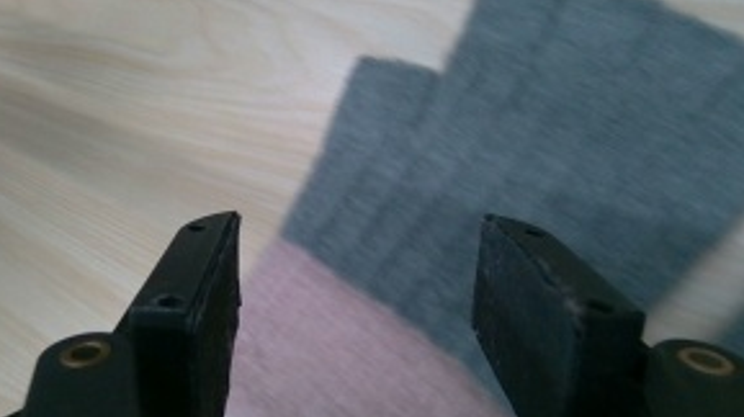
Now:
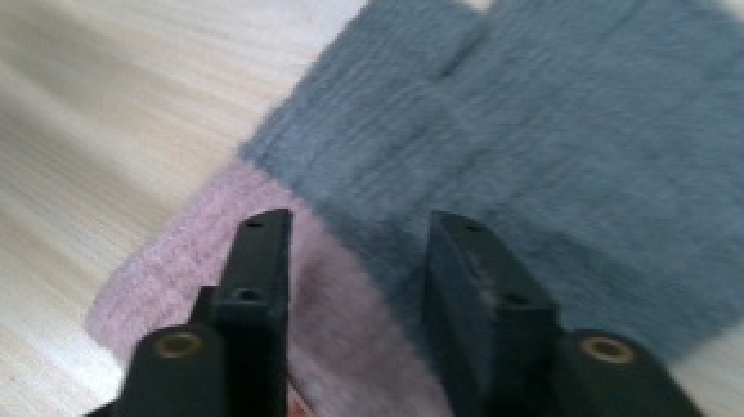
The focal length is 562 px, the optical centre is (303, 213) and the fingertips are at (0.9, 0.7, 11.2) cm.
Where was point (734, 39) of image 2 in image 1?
[676, 31]
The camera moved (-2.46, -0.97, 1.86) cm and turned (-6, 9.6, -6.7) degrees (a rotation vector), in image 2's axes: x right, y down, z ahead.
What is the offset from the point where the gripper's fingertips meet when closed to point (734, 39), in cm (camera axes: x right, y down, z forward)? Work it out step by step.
Same point in image 1: (676, 31)
Lens distortion: small
With the camera's turn undone = (676, 31) rotated by (6, -9.6, 6.7) degrees = (583, 22)
Shift in x = 583 − 734 = -151 px
Pixels from centre = 583 − 303 = 280 px
Depth = (focal length × move right − pixels from centre × move ahead) ÷ shift = (562 × (-2.46) − 280 × 1.86) ÷ (-151) = (-1382.52 − 520.8) ÷ (-151) = -1903.32 ÷ (-151) = 12.6 cm
Right of the camera = (x − centre x) × depth ÷ focal length = (734 − 303) × 12.6 ÷ 562 = 9.7 cm
Down from the camera = (y − centre y) × depth ÷ focal length = (39 − 213) × 12.6 ÷ 562 = -3.9 cm
Offset = (right, down, depth) − fingertips = (9.7, -3.9, 12.6) − (0.9, 0.7, 11.2) = (8.8, -4.6, 1.4) cm
Between the fingers? no
